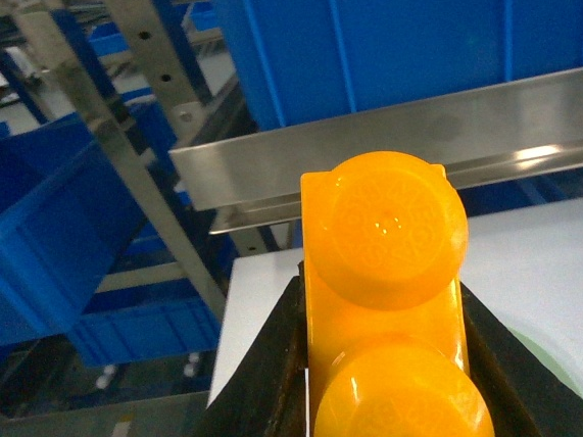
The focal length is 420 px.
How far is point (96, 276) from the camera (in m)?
0.61
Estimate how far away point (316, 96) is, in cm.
36.7
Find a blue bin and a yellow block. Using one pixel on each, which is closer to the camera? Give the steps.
Blue bin: at (408, 17), depth ≈ 33.1 cm
Yellow block: at (385, 295), depth ≈ 7.1 cm
Compare the depths: 7.1 < 33.1
Closer to the camera: yellow block
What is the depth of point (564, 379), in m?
0.32
